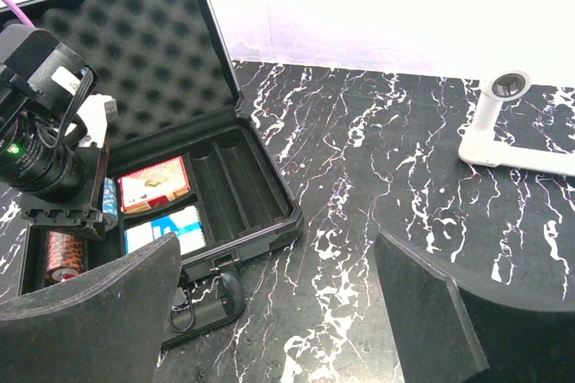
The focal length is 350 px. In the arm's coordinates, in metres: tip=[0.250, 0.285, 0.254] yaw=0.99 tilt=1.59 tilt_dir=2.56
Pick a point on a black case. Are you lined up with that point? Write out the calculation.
Black case: pixel (240, 197)
Going straight down, the gripper lands at: (316, 378)
Offset right in the image ≈ -0.081 m
Offset up in the image ≈ 0.216 m
Image right, in the arm's axes = (cos(yaw), sin(yaw)) = (cos(0.99), sin(0.99)) = (0.549, 0.836)
Image up, in the arm's axes = (-sin(yaw), cos(yaw)) = (-0.836, 0.549)
Move = offset right × image right + offset up × image up = -0.081 × (0.549, 0.836) + 0.216 × (-0.836, 0.549) = (-0.225, 0.051) m
Target = tip + move = (0.250, 0.285) + (-0.225, 0.051) = (0.025, 0.336) m
Distance to move = √((-0.225)² + 0.051²) = 0.231 m
Lined up (within 0.02 m)? 0.231 ≥ 0.02, so no
